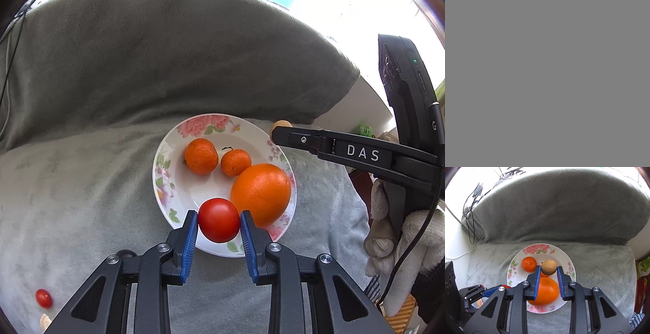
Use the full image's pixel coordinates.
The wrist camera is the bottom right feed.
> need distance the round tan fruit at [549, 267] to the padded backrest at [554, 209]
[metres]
Approx. 0.117 metres.
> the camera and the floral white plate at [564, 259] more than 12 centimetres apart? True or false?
True.
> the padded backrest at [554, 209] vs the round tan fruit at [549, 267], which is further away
The padded backrest.
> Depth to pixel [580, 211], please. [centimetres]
Approx. 14.2 centimetres.
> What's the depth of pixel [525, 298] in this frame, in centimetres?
Approx. 6.2 centimetres.
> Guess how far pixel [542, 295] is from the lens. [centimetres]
Approx. 12.4 centimetres.
